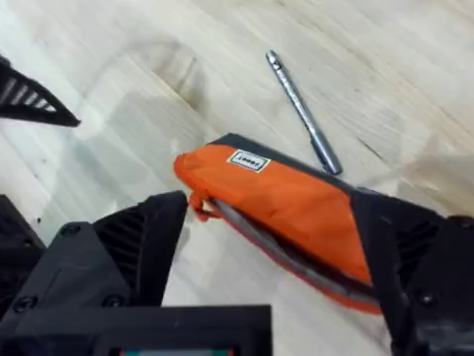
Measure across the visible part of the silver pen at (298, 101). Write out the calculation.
Actual span ≈ 14.4 cm
Opposite edges: (271, 50), (337, 176)
Span in pixels = √((337 - 271)² + (176 - 50)²) = 142 px
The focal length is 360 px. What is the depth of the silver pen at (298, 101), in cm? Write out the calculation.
Depth = focal length × actual span / span in pixels = 360 × 14.4 / 142 = 36.5 cm
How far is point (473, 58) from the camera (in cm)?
30.8
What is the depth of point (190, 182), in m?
0.306
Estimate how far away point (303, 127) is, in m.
0.362
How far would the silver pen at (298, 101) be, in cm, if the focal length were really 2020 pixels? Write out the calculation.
Depth = focal length × actual span / span in pixels = 2020 × 14.4 / 142 = 204.8 cm
